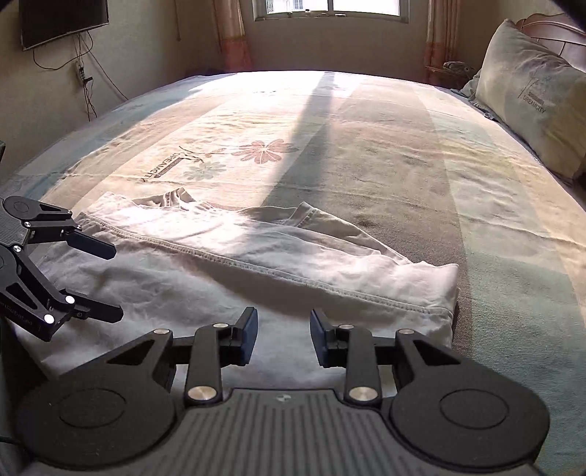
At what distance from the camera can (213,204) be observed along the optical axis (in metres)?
0.321

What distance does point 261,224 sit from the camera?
0.276m

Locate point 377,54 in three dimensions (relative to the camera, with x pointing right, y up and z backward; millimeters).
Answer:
(794, 1603, -1726)

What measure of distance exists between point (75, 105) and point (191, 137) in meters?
1.637

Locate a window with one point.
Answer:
(329, 7)

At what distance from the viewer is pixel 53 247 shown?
275 mm

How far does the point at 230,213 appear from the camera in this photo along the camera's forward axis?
30.3 centimetres

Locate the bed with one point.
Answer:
[403,146]

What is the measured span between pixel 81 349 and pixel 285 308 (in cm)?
18.2

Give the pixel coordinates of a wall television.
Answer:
[62, 18]

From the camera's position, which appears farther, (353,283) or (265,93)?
(265,93)

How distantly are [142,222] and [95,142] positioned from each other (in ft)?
1.917

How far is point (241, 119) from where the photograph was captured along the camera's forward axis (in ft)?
1.853

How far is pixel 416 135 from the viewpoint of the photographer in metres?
0.448

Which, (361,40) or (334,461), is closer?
(334,461)

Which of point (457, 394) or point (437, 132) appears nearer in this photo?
point (457, 394)

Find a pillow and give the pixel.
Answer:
(530, 106)

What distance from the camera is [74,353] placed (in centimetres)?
17.0

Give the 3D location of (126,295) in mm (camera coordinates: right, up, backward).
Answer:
(-141, -44, -214)

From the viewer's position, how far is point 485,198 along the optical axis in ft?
0.967

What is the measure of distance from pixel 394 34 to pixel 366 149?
211.8 centimetres
